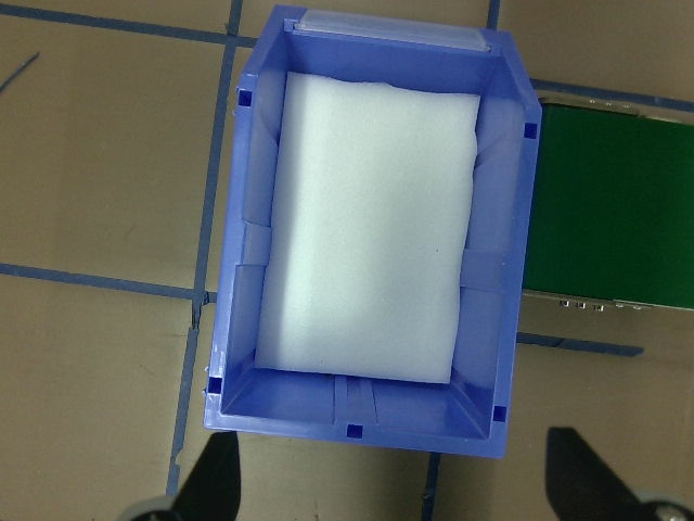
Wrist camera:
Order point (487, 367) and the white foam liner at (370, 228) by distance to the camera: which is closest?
point (487, 367)
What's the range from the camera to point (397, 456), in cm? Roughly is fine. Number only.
46
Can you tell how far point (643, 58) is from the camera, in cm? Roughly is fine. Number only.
47
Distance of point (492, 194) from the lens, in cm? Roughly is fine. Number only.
38
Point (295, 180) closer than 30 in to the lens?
Yes
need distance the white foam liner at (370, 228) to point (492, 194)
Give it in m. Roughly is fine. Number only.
0.11
